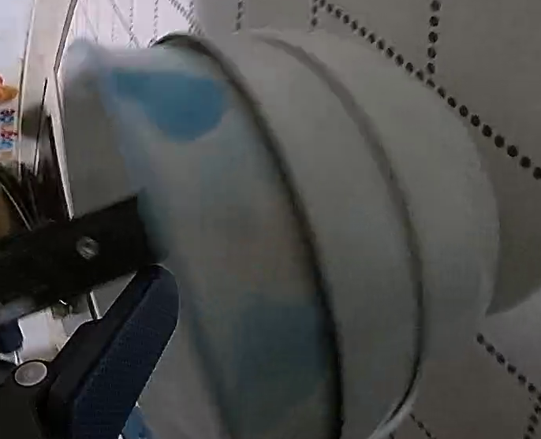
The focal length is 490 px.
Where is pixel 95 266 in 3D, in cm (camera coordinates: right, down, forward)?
(-4.4, 1.3, 11.6)

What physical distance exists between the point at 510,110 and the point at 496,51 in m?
0.017

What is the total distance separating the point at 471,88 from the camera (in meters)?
0.126

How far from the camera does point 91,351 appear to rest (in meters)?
0.086

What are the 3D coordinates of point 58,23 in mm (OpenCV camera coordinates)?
(-314, -260, 612)

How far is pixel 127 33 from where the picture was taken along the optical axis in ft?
1.157

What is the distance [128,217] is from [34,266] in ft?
0.091

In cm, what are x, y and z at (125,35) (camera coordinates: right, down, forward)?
(-11.9, -14.0, 35.7)

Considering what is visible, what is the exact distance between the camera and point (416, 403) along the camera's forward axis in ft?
0.580

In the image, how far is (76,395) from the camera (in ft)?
0.248

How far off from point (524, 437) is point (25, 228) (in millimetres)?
788

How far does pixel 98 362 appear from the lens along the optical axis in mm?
84

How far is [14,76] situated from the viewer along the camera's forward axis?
29.27 inches

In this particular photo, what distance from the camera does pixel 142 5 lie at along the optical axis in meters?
0.319

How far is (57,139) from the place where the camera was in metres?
0.739

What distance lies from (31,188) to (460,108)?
81.4 centimetres

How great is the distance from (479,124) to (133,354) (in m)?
0.107
